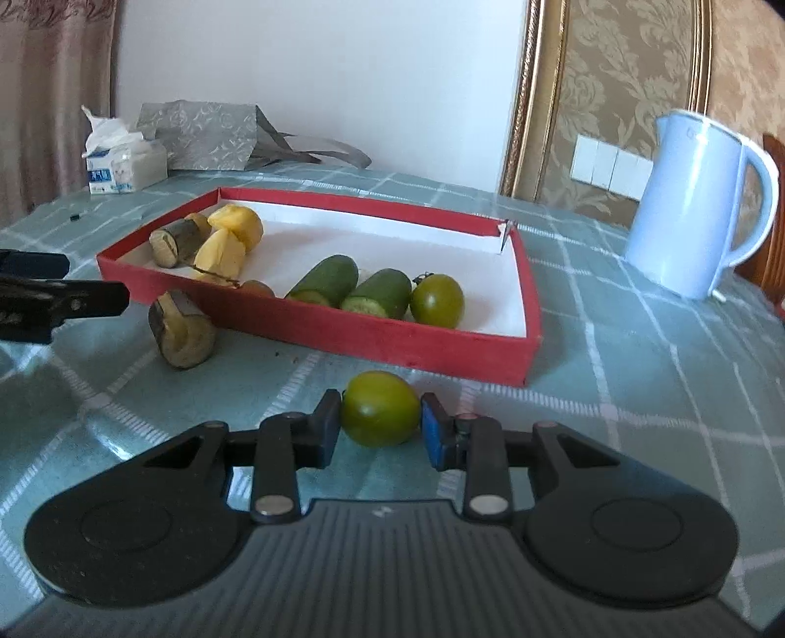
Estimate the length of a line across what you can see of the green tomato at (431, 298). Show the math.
Physical size: about 3.3 cm
Opposite edges: (411, 295), (464, 304)
Size in pixels = sqrt((464 - 411)^2 + (304 - 295)^2) = 54 px
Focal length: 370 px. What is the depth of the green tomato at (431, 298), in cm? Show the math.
Depth = focal length * physical size / size in pixels = 370 * 3.3 / 54 = 22.6 cm
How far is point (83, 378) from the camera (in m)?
0.161
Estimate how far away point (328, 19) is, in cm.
63.3
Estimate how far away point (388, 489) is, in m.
0.141
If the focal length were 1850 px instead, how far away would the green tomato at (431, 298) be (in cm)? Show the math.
Depth = focal length * physical size / size in pixels = 1850 * 3.3 / 54 = 113.1 cm
